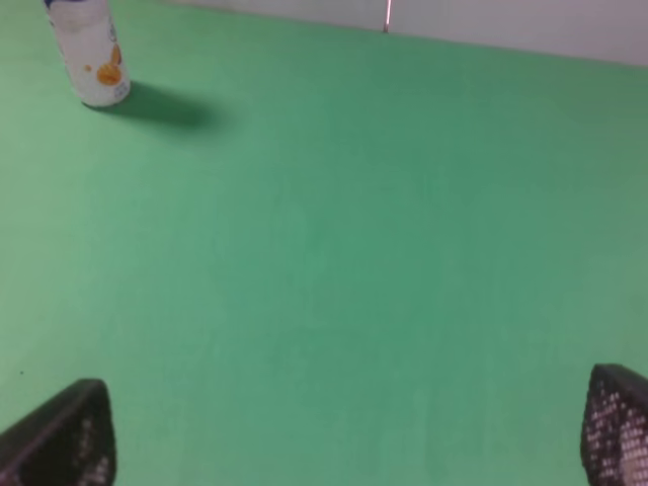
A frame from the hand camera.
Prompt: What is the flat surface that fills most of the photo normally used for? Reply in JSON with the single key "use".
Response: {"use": "placing things on"}

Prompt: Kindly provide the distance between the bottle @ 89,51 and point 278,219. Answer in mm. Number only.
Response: 213

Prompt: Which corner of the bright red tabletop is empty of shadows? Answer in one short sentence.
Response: The tabletop is green, not bright red.

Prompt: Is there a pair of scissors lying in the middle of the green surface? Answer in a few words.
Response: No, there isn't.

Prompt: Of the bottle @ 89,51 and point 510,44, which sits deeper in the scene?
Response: point 510,44

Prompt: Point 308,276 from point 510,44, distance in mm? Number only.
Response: 352

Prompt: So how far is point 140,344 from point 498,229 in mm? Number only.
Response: 279

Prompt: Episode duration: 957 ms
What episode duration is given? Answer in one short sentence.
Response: The episode duration is 957 ms.

